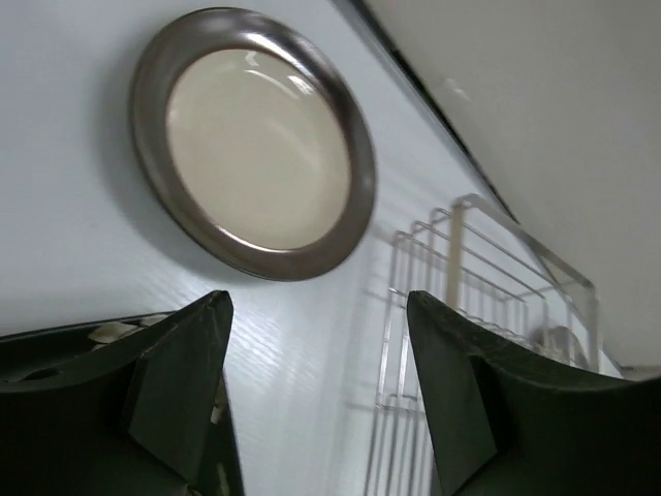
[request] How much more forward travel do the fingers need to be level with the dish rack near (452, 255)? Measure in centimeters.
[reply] roughly 12.5cm
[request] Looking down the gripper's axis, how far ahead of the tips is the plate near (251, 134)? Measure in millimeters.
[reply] roughly 217mm
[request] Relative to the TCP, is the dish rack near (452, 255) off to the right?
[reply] yes
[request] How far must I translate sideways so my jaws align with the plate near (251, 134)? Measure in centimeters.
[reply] 6.4cm to the left
